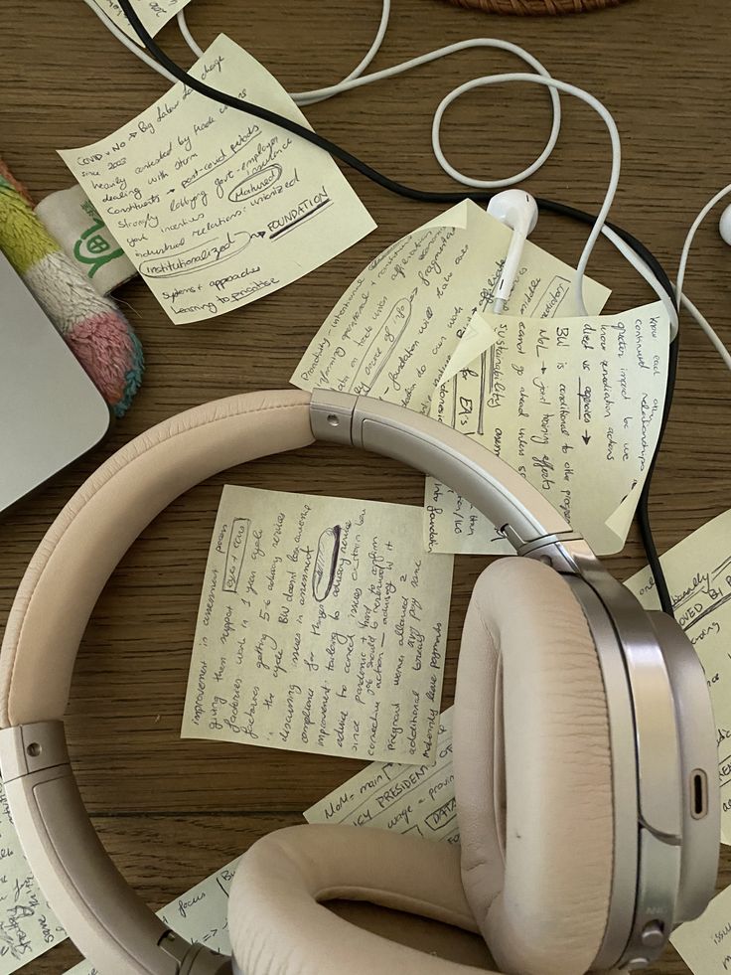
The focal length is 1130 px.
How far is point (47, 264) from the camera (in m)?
0.35
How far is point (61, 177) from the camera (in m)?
0.36
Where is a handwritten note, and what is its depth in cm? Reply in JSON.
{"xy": [427, 308], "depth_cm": 35.8}
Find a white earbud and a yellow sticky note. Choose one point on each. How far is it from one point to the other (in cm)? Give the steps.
White earbud: pixel (521, 227), depth: about 35.3 cm
Yellow sticky note: pixel (220, 192), depth: about 36.5 cm
Offset across the image: about 9.6 cm
Depth offset = 36.5 - 35.3 = 1.2 cm
Straight-line distance = sqrt(offset across the image^2 + depth offset^2) = sqrt(9.6^2 + 1.2^2) = 9.7 cm
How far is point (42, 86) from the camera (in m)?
0.37
